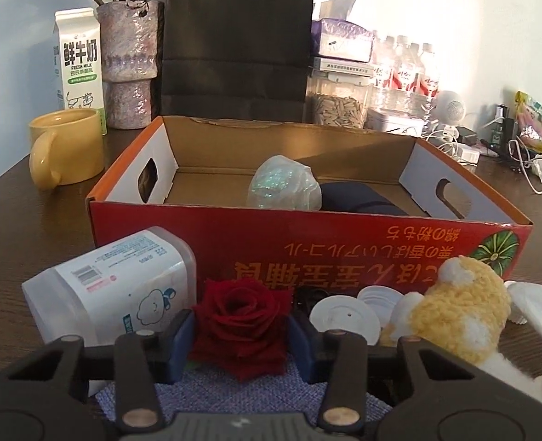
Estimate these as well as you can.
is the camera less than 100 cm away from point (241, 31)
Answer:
yes
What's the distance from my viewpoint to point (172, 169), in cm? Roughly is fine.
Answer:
Estimated at 38 cm.
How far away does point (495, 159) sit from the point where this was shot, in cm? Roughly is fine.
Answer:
It's roughly 70 cm from the lens.
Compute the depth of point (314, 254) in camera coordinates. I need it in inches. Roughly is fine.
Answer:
The camera is 8 in from point (314, 254).
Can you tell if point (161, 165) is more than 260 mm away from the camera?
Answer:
yes
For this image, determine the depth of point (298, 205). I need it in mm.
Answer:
The camera is 280 mm from point (298, 205).
